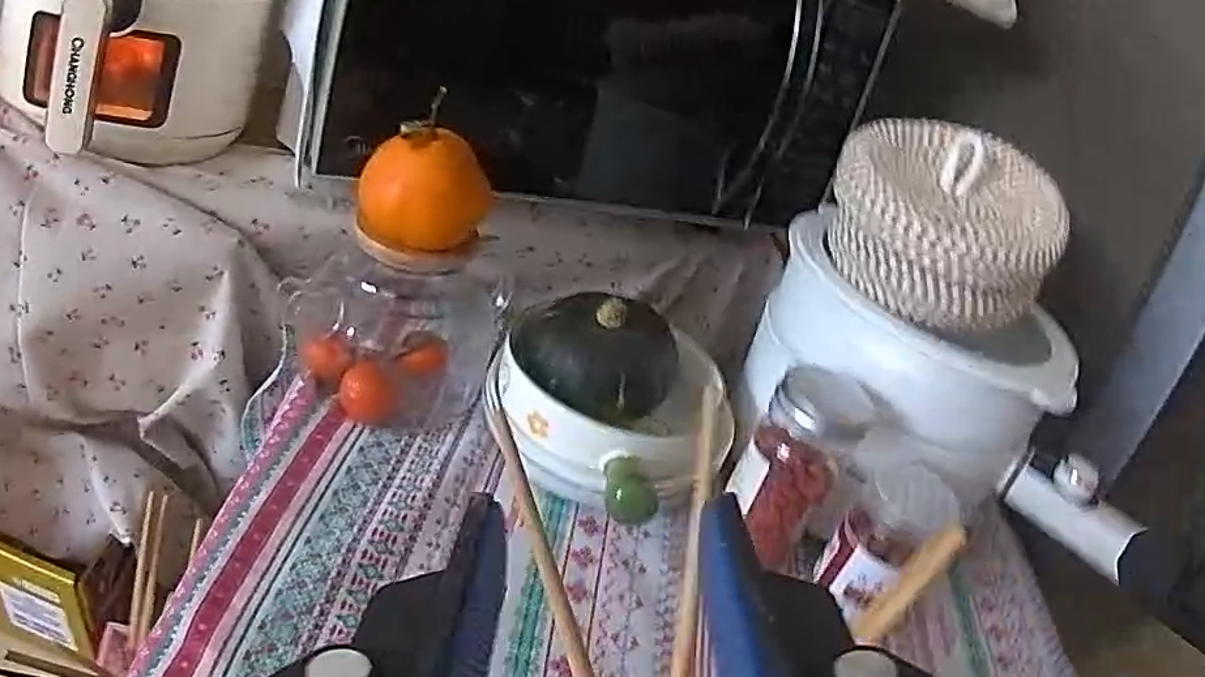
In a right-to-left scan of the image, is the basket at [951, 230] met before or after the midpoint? before
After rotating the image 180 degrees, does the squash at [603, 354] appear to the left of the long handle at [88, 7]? yes
